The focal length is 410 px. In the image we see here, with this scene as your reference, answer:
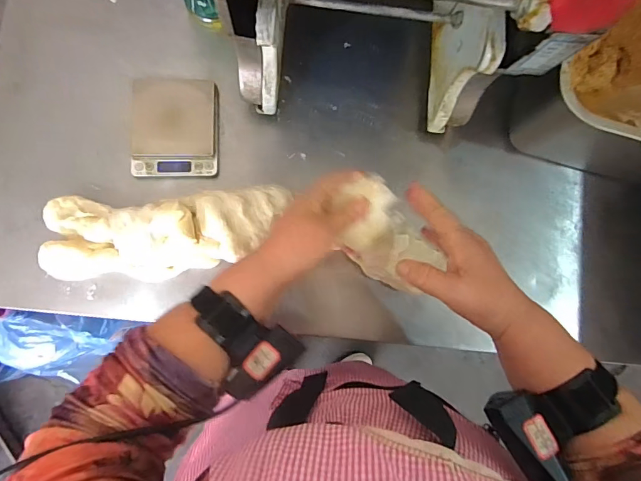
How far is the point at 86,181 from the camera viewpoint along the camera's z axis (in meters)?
0.52

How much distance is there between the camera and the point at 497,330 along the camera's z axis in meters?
0.34

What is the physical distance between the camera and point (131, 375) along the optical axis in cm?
30.7

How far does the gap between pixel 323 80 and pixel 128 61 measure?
25.5 cm

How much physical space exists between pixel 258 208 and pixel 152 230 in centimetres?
11.8

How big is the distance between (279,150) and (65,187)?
276mm

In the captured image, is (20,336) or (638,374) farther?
(638,374)

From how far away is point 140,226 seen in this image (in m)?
0.45

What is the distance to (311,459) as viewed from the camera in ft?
0.84

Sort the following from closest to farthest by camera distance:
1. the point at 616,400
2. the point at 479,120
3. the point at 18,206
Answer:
the point at 616,400 < the point at 18,206 < the point at 479,120

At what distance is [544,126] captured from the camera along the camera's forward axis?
0.52 m

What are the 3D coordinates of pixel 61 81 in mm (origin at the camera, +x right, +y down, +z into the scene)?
(-330, -202, 521)

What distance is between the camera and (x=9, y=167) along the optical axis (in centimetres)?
51.4

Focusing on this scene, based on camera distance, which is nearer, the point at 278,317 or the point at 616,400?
the point at 616,400

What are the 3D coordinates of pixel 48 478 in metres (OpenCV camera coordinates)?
(-0.166, 0.145, 0.249)

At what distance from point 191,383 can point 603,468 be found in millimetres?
316

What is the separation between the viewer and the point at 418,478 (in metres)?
0.25

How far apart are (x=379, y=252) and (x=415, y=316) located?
0.13 meters

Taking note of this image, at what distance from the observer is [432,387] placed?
1.19 m

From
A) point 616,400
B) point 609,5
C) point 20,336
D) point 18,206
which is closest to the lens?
point 609,5

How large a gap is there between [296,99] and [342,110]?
2.48 inches

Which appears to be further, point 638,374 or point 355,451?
point 638,374

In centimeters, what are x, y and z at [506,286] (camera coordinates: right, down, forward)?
(15.5, 3.8, 34.2)
